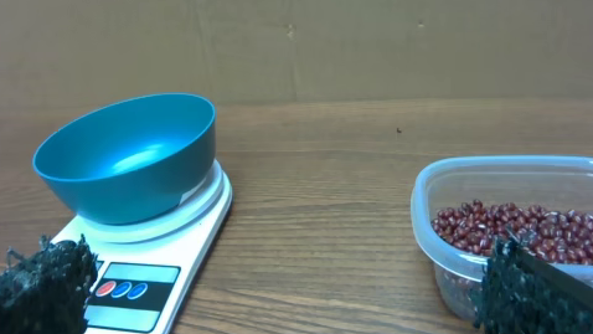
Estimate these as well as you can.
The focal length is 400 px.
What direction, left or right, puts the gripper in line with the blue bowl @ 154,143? Left
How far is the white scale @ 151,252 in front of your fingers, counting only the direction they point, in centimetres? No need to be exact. 19 cm
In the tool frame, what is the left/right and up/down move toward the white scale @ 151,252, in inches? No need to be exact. Left: 5 in; down: 7 in
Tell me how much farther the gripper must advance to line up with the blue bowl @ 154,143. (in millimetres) 331 mm
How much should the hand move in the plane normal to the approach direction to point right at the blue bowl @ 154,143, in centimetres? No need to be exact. Left: 16 cm; down: 15 cm
